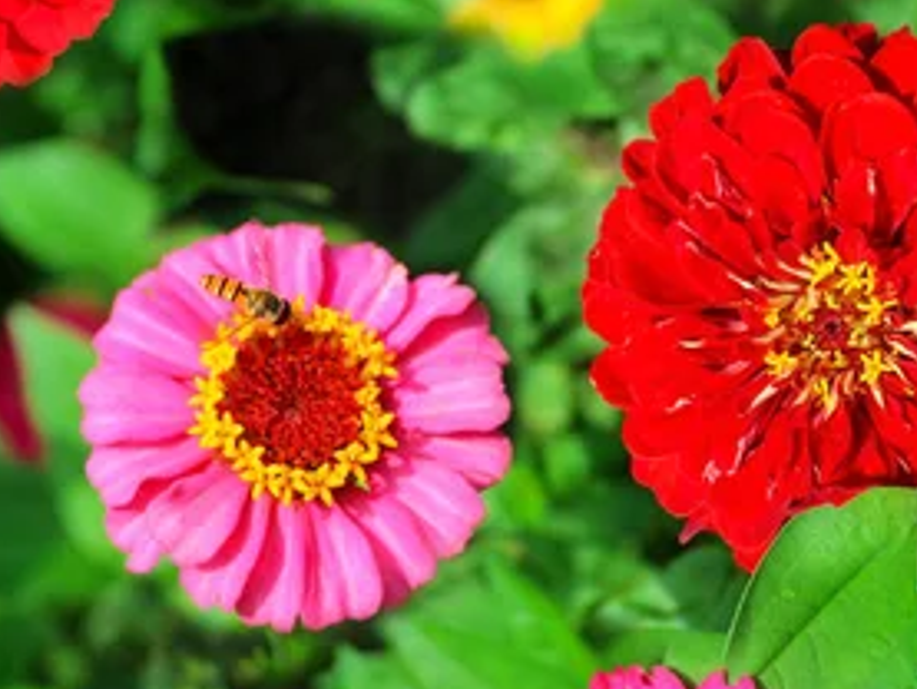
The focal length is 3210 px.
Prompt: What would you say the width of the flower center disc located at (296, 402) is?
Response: Around 25 millimetres.

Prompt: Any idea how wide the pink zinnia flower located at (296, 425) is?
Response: Around 56 millimetres.

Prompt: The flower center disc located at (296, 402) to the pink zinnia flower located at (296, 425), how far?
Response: Around 3 millimetres.

